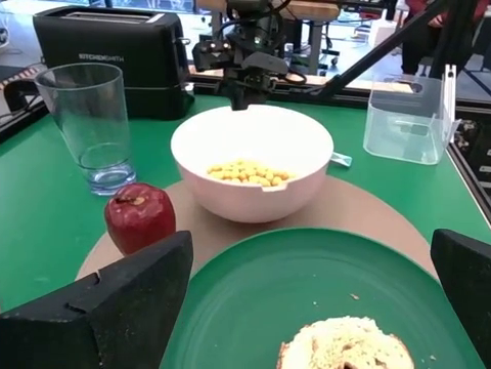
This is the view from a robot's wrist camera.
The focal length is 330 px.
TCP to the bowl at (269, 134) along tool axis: 358 mm
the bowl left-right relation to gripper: left
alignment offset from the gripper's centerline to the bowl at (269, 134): left 29 mm, down 32 mm
